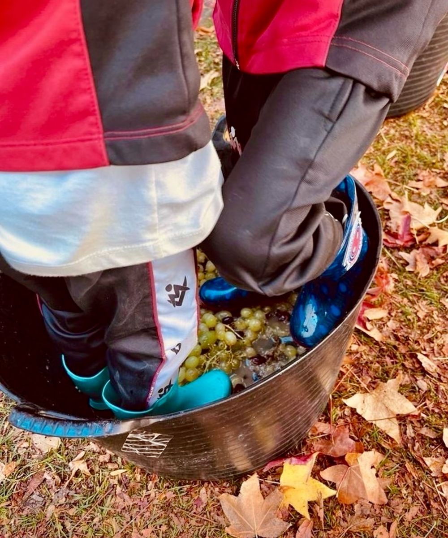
true width of the brown dry leaf at pixel 383,406: 10.4 cm.
physical length of the blue rubber boot at pixel 333,280: 23.5 cm.
the blue rubber boot at pixel 333,280–the yellow maple leaf at pixel 302,486 distance: 27.9 cm.
the brown dry leaf at pixel 383,406 to the white label on tub at pixel 146,444 dist: 40.3 cm.
the white label on tub tip-to-tip length: 5.5 cm.
